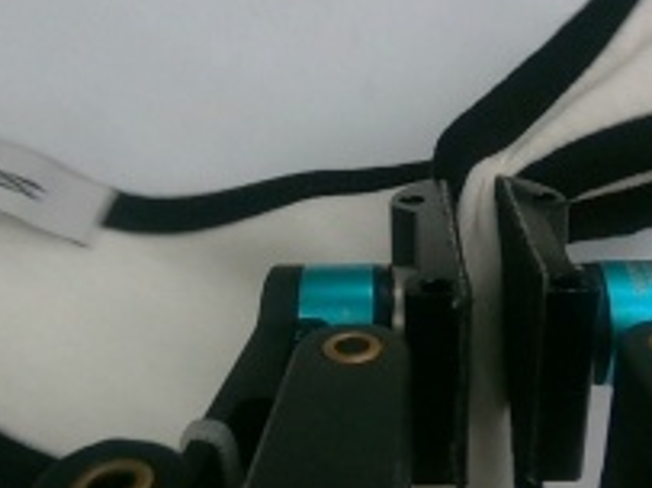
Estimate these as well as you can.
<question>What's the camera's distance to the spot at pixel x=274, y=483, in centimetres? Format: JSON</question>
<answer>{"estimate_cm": 5.3}</answer>
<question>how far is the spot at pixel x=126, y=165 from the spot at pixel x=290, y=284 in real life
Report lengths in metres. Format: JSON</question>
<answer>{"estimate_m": 0.080}</answer>
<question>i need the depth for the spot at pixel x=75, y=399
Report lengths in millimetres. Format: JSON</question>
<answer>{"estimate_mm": 132}</answer>
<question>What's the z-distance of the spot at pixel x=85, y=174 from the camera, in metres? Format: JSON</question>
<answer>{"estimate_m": 0.157}</answer>
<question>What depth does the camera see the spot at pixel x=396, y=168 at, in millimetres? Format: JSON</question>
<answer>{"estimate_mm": 148}</answer>
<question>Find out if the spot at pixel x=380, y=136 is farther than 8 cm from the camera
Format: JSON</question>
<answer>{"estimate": true}</answer>
